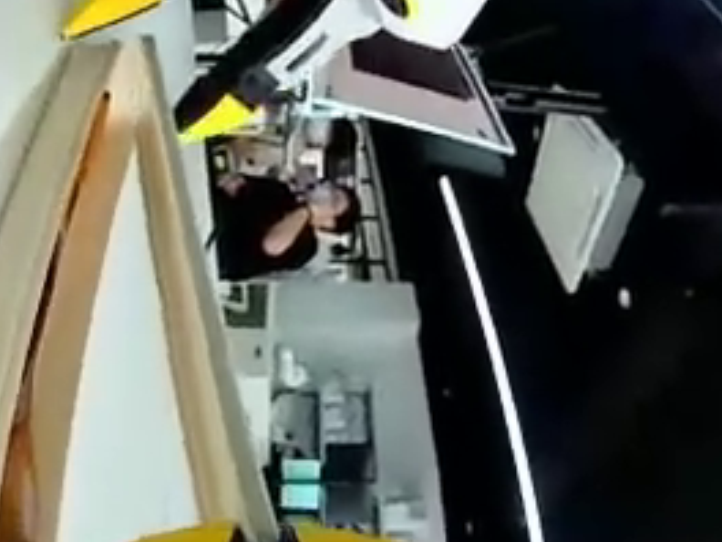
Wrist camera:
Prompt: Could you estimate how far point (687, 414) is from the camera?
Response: about 2.55 m

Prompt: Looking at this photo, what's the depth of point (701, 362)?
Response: about 2.51 m

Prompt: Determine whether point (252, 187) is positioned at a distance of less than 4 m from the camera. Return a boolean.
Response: true

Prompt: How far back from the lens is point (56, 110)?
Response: about 0.20 m

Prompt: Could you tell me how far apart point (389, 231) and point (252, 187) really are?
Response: about 3.31 m

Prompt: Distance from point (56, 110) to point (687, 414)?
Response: about 3.07 m

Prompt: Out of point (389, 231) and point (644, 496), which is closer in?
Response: point (644, 496)

